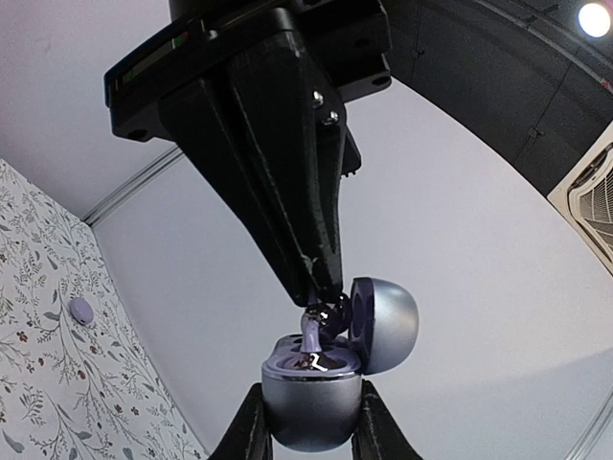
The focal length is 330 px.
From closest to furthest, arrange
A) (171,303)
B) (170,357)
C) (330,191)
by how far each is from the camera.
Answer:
(330,191) → (170,357) → (171,303)

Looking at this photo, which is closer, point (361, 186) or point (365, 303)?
point (365, 303)

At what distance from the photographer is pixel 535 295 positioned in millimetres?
578

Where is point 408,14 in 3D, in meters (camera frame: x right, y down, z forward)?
(1.024, -2.158, 2.720)

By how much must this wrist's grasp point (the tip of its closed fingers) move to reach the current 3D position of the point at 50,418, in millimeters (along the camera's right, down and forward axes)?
(-287, 159, 147)

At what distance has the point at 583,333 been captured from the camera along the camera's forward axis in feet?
1.713

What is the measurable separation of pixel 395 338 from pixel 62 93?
736 millimetres

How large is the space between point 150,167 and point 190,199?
0.553 feet

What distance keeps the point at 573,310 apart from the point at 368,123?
68.4 cm

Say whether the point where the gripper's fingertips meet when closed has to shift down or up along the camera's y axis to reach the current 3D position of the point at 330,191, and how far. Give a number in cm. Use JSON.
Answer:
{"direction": "up", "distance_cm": 6.5}

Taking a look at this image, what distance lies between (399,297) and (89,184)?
85.7cm

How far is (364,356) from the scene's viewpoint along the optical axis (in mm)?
79

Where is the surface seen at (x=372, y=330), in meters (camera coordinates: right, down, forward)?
(0.016, 0.025, 0.078)

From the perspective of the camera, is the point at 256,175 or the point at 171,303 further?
the point at 171,303

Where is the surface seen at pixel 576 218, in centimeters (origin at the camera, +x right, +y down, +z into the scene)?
(196.5, -6.7, 183.0)

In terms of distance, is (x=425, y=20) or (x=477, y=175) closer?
(x=477, y=175)

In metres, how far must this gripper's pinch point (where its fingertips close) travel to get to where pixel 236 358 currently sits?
0.559

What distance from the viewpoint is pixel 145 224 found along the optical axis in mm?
745

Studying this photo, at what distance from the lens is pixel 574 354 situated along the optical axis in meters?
0.510

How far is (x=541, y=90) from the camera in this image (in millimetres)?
2049

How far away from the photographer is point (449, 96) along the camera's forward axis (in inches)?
120.03

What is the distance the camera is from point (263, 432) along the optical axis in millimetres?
69

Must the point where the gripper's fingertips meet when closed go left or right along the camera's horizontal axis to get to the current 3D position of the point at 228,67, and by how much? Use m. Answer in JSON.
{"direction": "left", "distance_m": 0.022}

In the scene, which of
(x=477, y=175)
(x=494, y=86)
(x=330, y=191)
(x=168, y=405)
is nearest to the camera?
(x=330, y=191)

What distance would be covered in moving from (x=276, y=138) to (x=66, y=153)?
2.503 ft

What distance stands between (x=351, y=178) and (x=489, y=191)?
336 millimetres

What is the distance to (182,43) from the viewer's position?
0.082 metres
